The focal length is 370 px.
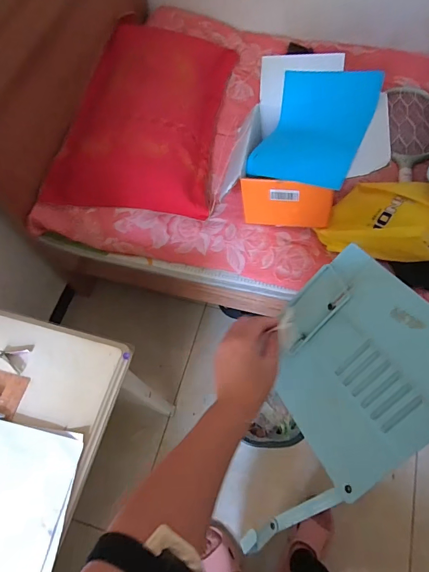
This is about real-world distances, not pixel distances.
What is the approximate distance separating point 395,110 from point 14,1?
3.724 ft

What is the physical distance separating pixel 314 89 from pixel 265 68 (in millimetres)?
148

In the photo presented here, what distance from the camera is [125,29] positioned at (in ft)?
4.15

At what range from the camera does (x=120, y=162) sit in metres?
1.08

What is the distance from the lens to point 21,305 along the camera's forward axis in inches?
47.26

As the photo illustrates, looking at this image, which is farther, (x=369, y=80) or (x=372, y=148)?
(x=369, y=80)

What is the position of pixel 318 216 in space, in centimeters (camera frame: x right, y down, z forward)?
(26.8, -17.9, 95.7)

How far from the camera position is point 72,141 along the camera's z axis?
3.507 feet

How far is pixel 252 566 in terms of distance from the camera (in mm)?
1105

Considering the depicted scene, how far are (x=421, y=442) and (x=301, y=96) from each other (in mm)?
951

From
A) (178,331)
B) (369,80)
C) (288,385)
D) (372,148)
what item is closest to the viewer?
(288,385)

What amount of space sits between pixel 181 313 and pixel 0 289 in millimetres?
611

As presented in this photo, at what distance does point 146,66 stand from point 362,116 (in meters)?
0.68

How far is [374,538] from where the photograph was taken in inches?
44.90

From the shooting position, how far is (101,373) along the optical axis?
587mm

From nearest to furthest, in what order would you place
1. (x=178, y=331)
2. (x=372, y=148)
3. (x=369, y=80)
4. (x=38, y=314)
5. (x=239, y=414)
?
1. (x=239, y=414)
2. (x=372, y=148)
3. (x=369, y=80)
4. (x=38, y=314)
5. (x=178, y=331)

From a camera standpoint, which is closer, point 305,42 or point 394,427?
point 394,427

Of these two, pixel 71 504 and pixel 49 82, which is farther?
pixel 49 82

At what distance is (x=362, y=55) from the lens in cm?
126.5

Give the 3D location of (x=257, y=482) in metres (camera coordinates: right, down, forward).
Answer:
(0.138, 0.621, 1.175)

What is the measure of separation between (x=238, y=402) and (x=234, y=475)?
3.055ft

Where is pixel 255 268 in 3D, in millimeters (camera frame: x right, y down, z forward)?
(114, -48, 1023)

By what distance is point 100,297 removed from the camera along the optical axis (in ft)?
4.76
